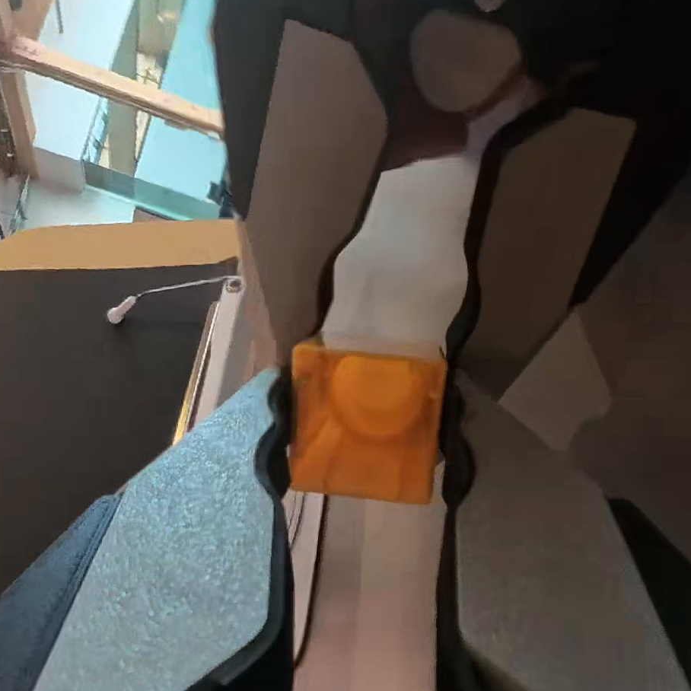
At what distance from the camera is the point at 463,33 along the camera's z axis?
13.5cm

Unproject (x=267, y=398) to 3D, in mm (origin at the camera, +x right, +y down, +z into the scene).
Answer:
(-15, 12, 118)

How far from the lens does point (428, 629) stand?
0.719 ft

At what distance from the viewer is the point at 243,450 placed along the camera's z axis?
0.10m

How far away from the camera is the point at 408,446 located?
0.12 meters

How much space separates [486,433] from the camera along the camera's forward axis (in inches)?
4.15

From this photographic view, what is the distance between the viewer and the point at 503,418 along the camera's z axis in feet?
0.36

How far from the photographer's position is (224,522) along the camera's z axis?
8.7 cm

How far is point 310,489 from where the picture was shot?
0.13 metres

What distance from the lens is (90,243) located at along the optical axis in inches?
18.40
